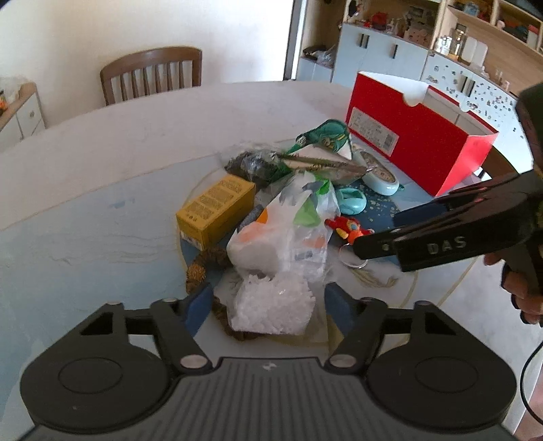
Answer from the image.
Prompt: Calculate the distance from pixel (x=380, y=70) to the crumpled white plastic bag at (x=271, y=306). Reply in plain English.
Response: Straight-line distance, pixel (x=380, y=70) to the crumpled white plastic bag at (x=271, y=306): 2.450 m.

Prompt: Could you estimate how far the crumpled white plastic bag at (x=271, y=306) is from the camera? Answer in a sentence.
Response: Seen from the camera, the crumpled white plastic bag at (x=271, y=306) lies at a depth of 0.147 m.

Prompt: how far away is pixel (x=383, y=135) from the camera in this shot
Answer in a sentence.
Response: Pixel (x=383, y=135) is at a depth of 0.351 m.

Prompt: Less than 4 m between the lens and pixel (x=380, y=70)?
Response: Yes

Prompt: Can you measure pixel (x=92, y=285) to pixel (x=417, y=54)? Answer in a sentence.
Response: The straight-line distance between pixel (x=92, y=285) and pixel (x=417, y=54) is 2.360 m.

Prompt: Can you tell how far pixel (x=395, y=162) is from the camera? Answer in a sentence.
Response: The depth of pixel (x=395, y=162) is 0.348 m.

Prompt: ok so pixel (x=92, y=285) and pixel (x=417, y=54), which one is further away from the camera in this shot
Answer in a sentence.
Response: Ranking pixel (x=92, y=285) and pixel (x=417, y=54) by depth, the farther comes out as pixel (x=417, y=54).

